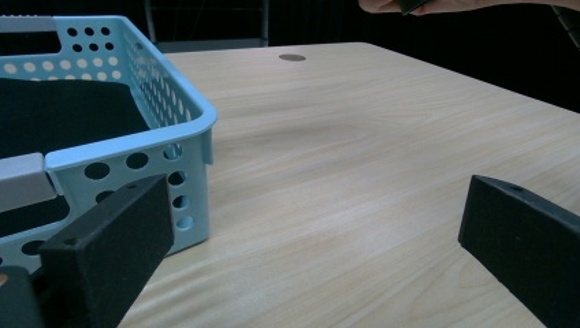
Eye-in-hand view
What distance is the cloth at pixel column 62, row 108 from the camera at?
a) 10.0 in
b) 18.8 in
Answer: a
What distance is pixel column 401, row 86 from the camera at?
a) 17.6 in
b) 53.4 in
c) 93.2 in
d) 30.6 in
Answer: a
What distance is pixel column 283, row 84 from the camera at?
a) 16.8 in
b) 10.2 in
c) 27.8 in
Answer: a
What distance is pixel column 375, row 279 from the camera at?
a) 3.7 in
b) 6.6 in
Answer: b
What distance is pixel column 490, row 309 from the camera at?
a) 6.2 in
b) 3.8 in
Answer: a
